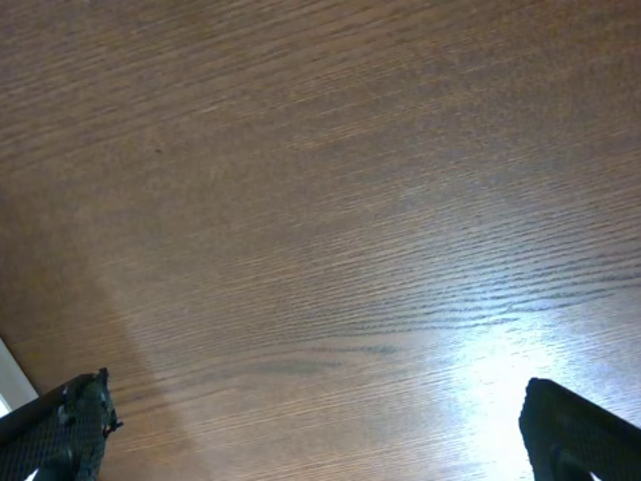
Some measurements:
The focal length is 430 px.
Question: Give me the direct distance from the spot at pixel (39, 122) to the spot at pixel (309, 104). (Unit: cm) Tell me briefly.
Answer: Best guess: 15 centimeters.

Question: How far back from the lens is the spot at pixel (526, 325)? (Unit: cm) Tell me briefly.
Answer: 27 centimeters, roughly.

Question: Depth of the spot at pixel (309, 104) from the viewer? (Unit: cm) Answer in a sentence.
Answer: The camera is 23 centimeters from the spot at pixel (309, 104).

